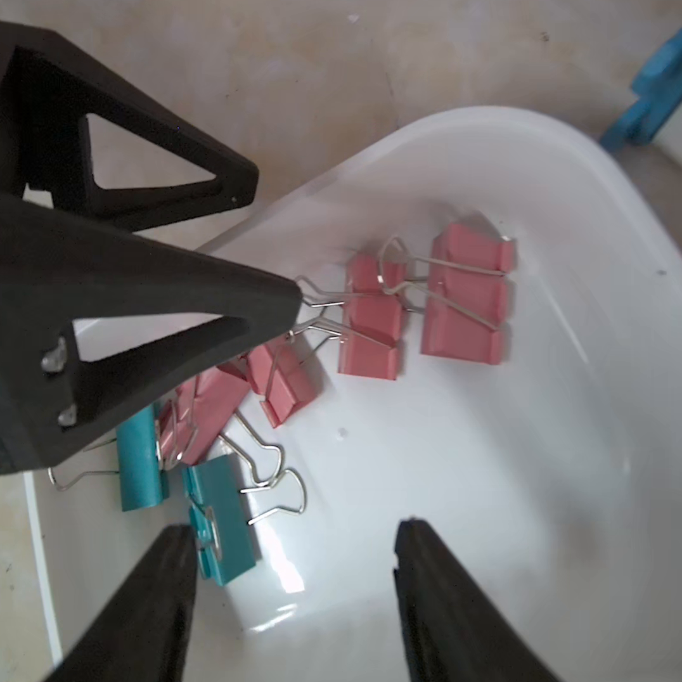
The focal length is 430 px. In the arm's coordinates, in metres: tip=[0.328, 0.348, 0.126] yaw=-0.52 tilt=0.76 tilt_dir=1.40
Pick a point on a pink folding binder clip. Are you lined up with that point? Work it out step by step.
Pink folding binder clip: pixel (212, 393)
Where the gripper would land if it went straight down: (365, 493)
Offset right in the image ≈ -0.069 m
Offset up in the image ≈ 0.041 m
Image right, in the arm's axes = (cos(yaw), sin(yaw)) = (cos(-0.52), sin(-0.52)) = (0.868, -0.497)
Image up, in the arm's axes = (-sin(yaw), cos(yaw)) = (0.497, 0.868)
Move = offset right × image right + offset up × image up = -0.069 × (0.868, -0.497) + 0.041 × (0.497, 0.868) = (-0.040, 0.070) m
Target = tip + move = (0.328, 0.348) + (-0.040, 0.070) = (0.288, 0.418) m
Distance to move = √((-0.040)² + 0.070²) = 0.081 m
Lined up (within 0.02 m)? 0.081 ≥ 0.02, so no
